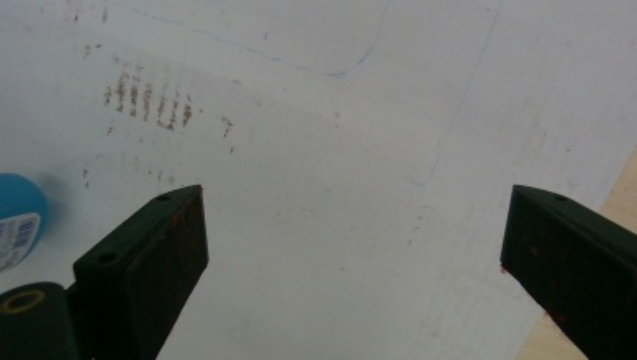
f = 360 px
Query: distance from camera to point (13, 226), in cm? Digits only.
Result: 24.1
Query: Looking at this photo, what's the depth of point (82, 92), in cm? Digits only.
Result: 28.4
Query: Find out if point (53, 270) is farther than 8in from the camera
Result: Yep.
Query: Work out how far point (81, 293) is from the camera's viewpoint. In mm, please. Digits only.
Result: 62
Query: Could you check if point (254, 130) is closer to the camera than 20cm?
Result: Nope.
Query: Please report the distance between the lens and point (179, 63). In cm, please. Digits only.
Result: 27.1
